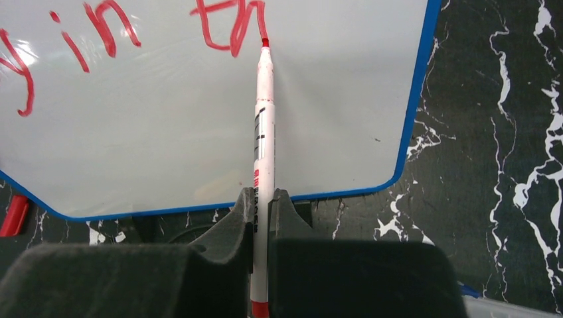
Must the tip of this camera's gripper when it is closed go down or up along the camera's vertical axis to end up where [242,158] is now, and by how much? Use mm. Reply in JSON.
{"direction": "up", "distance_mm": 21}

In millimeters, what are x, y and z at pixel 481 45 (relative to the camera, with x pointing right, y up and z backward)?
(183, 108, -262)

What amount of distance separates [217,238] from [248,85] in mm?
103

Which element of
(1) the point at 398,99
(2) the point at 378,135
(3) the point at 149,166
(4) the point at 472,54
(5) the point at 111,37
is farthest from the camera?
(4) the point at 472,54

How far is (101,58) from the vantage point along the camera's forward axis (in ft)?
0.484

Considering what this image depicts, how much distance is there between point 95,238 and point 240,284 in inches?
10.98

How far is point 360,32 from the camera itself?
134 mm

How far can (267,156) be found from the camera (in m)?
0.134

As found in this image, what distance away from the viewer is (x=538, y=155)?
24.1 cm

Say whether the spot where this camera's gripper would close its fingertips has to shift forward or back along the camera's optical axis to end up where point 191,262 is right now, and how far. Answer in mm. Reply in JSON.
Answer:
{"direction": "back", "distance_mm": 109}

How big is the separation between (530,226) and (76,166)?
36.1 cm

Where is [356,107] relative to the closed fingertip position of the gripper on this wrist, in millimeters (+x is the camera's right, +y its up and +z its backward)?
(51, 49, -19)

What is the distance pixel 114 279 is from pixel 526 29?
14.07 inches

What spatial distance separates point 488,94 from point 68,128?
0.332 metres

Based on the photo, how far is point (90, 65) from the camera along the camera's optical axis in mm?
150

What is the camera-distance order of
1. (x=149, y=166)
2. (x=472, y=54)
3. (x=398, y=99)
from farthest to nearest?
(x=472, y=54)
(x=149, y=166)
(x=398, y=99)

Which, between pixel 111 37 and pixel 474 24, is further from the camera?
pixel 474 24

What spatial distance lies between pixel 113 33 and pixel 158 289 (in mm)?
147

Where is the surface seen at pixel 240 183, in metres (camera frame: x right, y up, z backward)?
(-0.034, -0.018, -0.231)

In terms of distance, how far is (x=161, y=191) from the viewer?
0.775 feet

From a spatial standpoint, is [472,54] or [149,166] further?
[472,54]

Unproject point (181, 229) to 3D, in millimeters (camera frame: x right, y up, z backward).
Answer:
(-95, -64, -271)

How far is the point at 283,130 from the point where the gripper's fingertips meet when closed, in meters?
0.051

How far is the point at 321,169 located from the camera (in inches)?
8.34

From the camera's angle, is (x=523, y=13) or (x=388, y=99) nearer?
(x=388, y=99)

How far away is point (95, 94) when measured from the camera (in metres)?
0.166

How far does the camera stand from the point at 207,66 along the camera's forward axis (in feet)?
0.500
